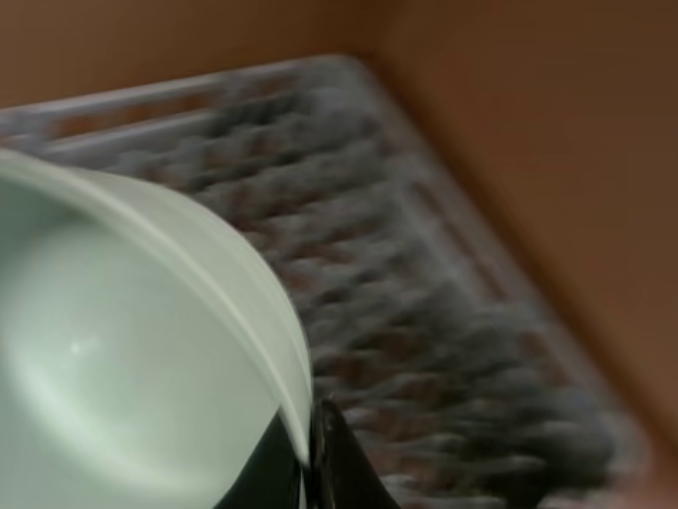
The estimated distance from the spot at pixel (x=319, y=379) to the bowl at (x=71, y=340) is 28.1 cm.
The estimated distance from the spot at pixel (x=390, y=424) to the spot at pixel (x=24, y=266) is 35.0 cm.
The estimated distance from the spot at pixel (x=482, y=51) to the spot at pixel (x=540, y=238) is 25.2 cm.
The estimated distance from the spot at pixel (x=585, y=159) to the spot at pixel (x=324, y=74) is 31.7 cm.
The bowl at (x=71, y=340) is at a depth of 14.0 cm.
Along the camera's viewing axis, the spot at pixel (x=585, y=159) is 54.9 cm out.
